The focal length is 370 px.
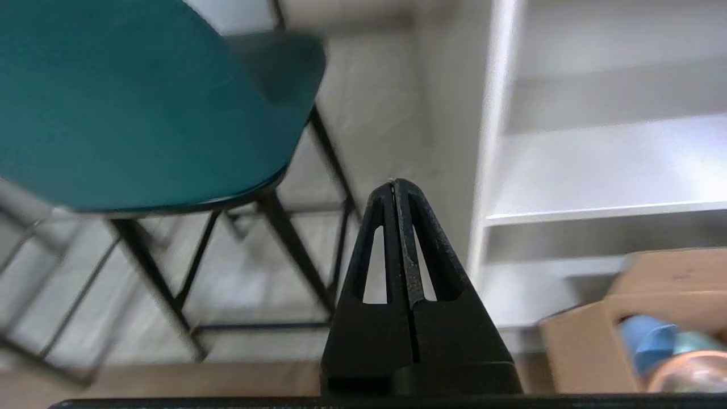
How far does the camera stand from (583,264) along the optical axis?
78.4 centimetres

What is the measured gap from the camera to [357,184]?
1.240 m

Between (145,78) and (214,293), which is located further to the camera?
(214,293)

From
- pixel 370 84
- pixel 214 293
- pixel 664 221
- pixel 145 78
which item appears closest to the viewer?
pixel 145 78

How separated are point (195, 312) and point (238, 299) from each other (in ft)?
0.401

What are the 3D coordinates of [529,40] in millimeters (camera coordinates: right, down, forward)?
(290, -291, 638)

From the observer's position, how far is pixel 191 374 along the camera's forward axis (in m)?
0.884

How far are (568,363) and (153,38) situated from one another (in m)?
0.737

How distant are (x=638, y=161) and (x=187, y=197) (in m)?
0.610

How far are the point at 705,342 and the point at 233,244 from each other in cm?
116.5

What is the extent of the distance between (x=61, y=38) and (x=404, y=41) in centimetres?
176.8

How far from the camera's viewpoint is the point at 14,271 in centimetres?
121.0

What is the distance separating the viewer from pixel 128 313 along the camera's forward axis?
3.384ft

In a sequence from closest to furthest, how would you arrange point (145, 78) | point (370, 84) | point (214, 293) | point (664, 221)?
point (145, 78) → point (664, 221) → point (214, 293) → point (370, 84)

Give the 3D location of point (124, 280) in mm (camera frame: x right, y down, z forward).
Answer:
(-742, 229, 1117)

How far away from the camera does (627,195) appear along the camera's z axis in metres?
0.473

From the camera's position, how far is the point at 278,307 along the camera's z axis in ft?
3.181

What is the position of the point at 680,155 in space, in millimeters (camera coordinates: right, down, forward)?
(440, -70, 503)

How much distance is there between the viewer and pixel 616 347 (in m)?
0.572

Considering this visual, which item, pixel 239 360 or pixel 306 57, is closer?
pixel 306 57

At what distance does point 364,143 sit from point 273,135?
3.109ft

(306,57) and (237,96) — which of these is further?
(306,57)

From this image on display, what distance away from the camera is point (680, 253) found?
0.530 meters
